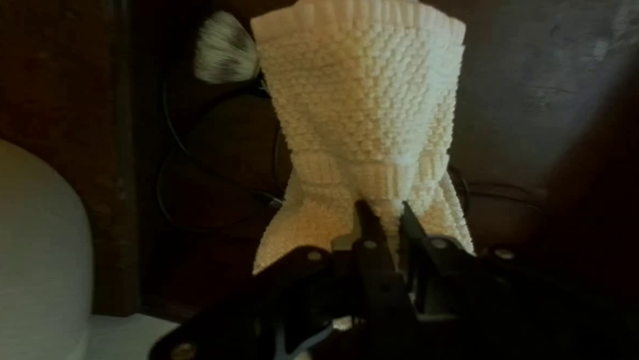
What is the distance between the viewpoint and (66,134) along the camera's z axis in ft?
0.886

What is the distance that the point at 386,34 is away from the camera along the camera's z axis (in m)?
0.144

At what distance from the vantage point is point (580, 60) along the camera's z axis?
1.250 ft

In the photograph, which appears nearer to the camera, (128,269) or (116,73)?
(116,73)

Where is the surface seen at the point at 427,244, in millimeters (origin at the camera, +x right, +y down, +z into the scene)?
(35, 21, 129)

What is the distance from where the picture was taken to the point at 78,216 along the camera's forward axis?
29.2 cm

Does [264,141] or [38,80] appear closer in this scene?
[38,80]

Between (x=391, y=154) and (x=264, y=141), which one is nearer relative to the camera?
(x=391, y=154)

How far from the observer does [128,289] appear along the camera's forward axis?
1.194ft

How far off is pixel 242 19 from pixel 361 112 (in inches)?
9.49

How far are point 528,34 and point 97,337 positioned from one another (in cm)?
49.3

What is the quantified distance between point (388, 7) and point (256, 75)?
0.223 metres

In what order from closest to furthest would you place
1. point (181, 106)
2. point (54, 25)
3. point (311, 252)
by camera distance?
1. point (311, 252)
2. point (54, 25)
3. point (181, 106)

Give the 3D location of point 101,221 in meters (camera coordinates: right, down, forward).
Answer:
(-0.174, 0.033, 0.314)

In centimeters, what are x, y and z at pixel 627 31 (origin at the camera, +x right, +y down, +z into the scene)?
(28.0, -13.5, 36.7)

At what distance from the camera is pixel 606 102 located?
0.408m

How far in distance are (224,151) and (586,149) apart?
39.3cm

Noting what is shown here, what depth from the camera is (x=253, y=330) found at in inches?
3.58

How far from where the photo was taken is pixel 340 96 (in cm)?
15.2

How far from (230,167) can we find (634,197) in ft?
1.535

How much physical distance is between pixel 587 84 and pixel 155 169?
424 millimetres

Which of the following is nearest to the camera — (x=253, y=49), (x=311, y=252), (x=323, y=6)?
(x=311, y=252)

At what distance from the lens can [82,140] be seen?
273mm
